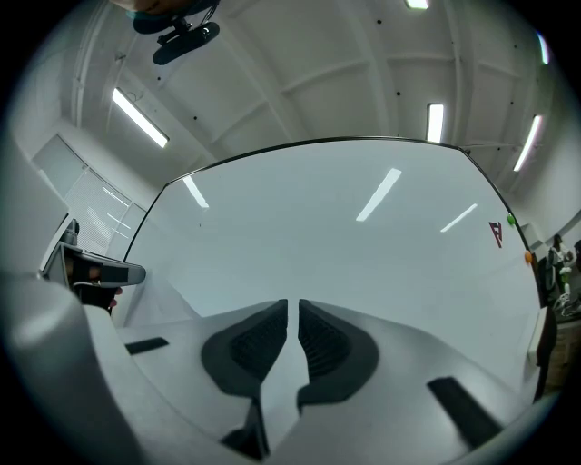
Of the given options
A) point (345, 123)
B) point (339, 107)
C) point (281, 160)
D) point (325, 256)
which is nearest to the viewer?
point (325, 256)

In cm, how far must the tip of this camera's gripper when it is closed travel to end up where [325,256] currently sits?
8.7

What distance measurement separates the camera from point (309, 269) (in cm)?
17.0

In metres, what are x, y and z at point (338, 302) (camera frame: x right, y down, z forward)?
(0.052, 0.080, 0.141)

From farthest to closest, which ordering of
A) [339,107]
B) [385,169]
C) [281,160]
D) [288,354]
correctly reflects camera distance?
1. [339,107]
2. [281,160]
3. [385,169]
4. [288,354]

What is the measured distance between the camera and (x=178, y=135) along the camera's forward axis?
1.885m

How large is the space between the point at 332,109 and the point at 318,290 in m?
2.716

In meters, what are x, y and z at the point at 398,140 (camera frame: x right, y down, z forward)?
(0.313, -0.270, 0.296)

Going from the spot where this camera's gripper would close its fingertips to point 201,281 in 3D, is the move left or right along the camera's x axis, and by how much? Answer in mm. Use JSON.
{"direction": "left", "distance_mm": 144}

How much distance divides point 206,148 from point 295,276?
316.7cm

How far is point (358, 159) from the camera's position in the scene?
270mm

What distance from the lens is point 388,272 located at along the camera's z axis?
0.143m

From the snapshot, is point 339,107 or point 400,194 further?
point 339,107

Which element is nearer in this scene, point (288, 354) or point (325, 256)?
point (288, 354)

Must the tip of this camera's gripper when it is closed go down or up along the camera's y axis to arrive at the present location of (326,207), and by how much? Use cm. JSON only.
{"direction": "up", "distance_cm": 9.3}

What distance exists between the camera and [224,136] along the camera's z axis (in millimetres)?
2200

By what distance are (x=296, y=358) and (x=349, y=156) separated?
37.5cm

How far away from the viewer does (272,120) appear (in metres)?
1.993

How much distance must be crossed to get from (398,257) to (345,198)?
0.122m

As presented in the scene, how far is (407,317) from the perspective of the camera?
0.112m

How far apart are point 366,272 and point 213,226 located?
0.276m

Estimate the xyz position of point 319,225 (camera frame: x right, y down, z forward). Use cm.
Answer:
(4.0, -1.0, 20.1)

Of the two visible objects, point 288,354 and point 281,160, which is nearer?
point 288,354

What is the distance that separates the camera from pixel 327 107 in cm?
175.5

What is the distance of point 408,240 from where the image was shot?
0.510 feet

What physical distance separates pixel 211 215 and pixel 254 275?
187 millimetres

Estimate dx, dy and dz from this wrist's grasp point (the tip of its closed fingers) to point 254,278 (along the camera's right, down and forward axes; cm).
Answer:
(-4.5, 1.0, 7.3)
